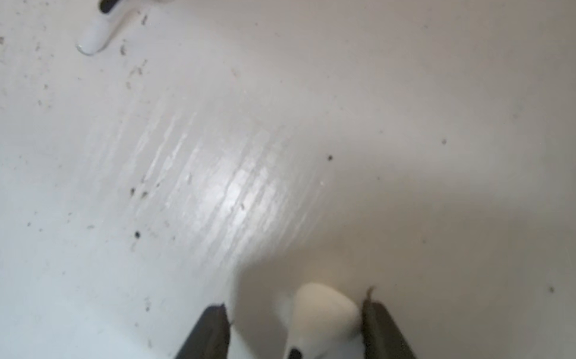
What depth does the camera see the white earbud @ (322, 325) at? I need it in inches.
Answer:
4.0in.
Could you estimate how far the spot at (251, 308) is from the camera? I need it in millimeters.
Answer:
111mm.
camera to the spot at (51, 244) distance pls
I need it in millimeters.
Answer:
116mm.
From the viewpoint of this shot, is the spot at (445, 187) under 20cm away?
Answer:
Yes.
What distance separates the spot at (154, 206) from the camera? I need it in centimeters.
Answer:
10.8cm.
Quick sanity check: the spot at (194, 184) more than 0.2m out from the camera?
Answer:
No.
